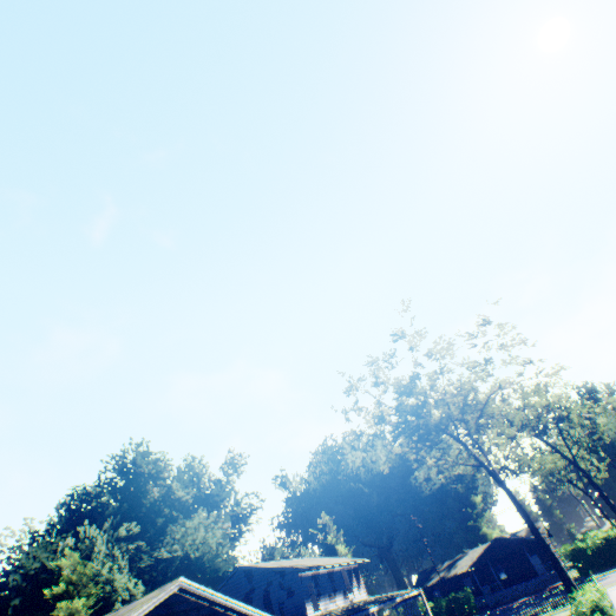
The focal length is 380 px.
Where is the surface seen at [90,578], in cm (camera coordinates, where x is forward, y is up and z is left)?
(2949, -2256, 1771)

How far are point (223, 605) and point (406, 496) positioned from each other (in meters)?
69.9

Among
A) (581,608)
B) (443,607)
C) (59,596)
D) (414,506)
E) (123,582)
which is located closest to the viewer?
(581,608)

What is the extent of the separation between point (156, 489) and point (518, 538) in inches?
1866

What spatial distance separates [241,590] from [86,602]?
12.1 m

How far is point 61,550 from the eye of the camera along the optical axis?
35539mm

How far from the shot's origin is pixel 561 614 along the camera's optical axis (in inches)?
967

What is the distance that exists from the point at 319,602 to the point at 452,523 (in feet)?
200

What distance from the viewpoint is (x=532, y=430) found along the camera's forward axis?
61145 millimetres

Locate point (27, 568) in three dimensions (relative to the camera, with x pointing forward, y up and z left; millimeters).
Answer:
(31898, -23311, 24502)

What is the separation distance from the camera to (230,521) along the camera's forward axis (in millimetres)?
42476

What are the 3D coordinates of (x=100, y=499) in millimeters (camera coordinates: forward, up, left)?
(45477, -24444, 25515)

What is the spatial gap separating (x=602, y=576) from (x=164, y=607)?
43705 mm

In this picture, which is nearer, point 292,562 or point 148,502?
point 292,562

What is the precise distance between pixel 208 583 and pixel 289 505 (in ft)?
130

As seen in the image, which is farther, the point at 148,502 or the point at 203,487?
the point at 203,487

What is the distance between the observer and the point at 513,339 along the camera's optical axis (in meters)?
29.8

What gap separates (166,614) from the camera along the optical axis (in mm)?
10400

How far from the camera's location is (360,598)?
31.0 metres

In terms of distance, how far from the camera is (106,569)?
111 feet

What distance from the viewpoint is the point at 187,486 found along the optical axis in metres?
48.8

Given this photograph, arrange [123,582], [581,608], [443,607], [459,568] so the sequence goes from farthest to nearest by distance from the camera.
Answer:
1. [459,568]
2. [443,607]
3. [123,582]
4. [581,608]

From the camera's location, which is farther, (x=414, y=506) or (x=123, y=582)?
(x=414, y=506)
